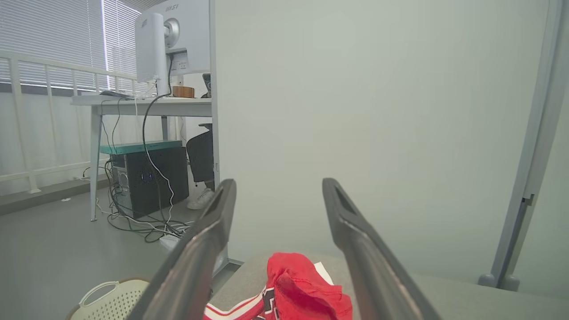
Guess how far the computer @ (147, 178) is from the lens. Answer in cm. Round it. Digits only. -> 160
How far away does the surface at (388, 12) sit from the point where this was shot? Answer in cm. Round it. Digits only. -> 60
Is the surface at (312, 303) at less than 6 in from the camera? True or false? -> False.
